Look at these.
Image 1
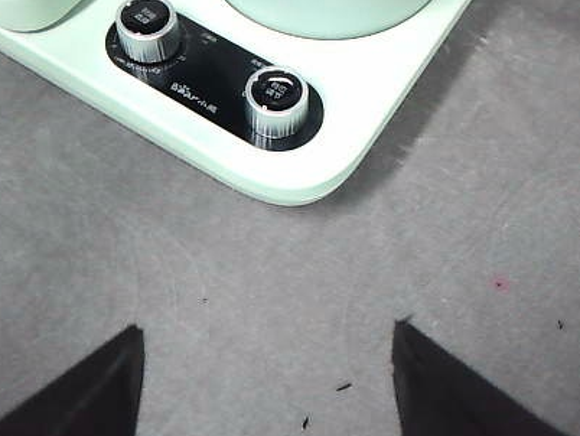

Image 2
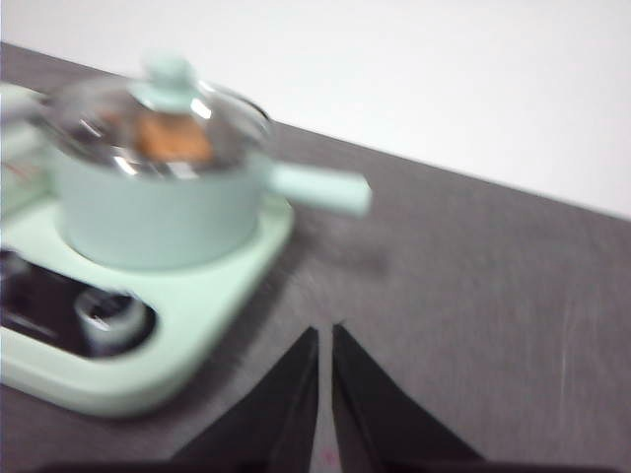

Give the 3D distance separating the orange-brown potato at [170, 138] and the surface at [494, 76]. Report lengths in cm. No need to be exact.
49 centimeters.
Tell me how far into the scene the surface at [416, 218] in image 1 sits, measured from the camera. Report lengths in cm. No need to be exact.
38 centimeters.
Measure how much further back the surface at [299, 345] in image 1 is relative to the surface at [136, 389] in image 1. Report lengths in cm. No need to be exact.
23 centimeters.
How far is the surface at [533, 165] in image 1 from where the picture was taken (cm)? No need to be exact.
40 centimeters.
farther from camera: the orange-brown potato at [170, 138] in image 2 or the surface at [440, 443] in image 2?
The orange-brown potato at [170, 138] in image 2.
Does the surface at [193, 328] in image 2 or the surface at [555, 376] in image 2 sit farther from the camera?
The surface at [555, 376] in image 2.
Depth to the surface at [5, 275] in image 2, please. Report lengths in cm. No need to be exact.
27 centimeters.
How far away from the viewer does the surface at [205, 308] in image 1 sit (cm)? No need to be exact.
36 centimeters.
